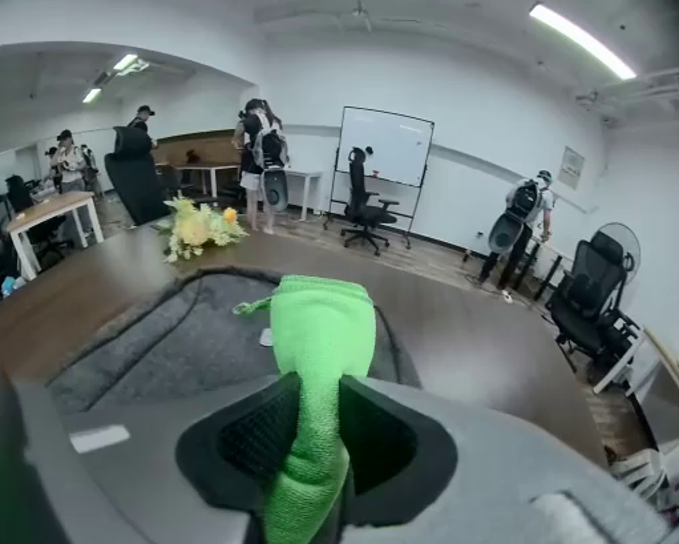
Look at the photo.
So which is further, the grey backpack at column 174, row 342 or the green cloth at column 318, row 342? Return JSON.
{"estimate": "grey backpack"}
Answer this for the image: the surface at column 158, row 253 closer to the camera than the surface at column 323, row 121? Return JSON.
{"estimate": true}
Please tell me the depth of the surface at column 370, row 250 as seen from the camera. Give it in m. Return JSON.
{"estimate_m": 2.42}
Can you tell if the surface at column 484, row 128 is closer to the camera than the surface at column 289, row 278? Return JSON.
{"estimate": false}
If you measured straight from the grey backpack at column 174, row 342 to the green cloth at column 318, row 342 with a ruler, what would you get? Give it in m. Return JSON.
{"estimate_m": 0.18}
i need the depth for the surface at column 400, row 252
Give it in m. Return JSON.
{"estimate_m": 2.53}
